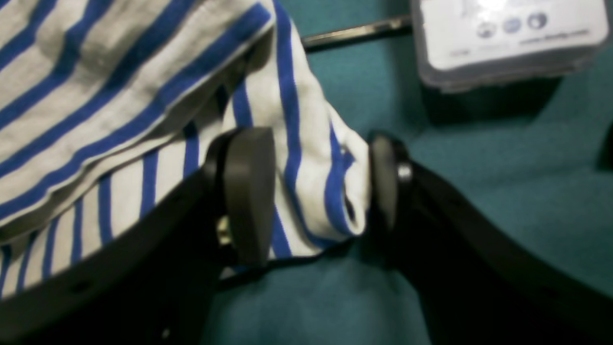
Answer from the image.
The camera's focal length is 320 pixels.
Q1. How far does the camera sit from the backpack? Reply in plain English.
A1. This photo doesn't show any backpack.

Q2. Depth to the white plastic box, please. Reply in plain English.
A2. About 8.2 centimetres.

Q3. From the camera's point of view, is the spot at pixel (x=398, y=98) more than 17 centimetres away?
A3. No

